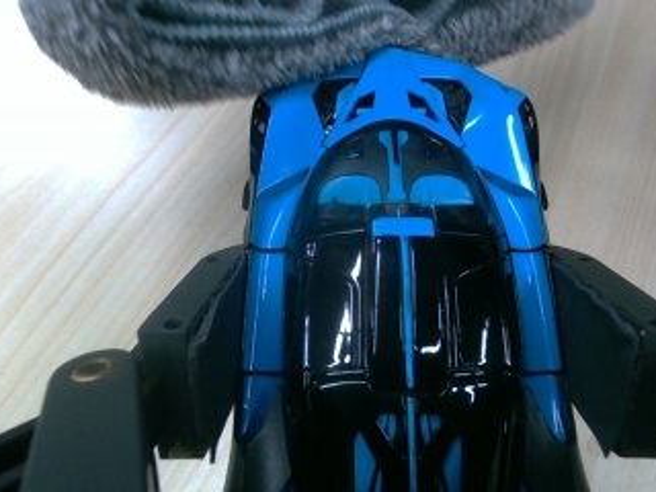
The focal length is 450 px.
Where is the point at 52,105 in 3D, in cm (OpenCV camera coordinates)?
(-14.3, -7.3, 23.7)

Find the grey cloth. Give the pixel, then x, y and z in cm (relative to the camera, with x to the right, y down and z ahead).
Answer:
(255, 48), at (-1.6, -4.3, 9.8)

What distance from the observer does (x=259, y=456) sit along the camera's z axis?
69 millimetres

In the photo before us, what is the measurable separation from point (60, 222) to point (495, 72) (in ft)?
0.711

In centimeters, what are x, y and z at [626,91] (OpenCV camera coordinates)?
(14.2, -7.4, 20.4)

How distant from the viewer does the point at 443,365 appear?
70 mm

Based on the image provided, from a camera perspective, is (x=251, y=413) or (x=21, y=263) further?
(x=21, y=263)

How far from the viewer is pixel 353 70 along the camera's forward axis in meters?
0.099

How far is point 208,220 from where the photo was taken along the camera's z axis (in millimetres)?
197

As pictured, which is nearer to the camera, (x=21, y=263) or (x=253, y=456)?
(x=253, y=456)

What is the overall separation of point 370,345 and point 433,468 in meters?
0.020

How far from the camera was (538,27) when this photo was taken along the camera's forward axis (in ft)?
0.405

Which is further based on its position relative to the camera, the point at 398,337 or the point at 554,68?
the point at 554,68

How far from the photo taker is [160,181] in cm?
20.9

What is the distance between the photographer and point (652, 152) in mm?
188

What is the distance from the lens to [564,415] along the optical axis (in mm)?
71

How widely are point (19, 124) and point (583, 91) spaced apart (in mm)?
281

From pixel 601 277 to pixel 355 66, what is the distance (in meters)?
0.067

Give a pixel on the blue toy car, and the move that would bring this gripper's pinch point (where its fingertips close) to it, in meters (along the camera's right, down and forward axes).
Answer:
(398, 298), offset (-0.004, 0.001, -0.041)
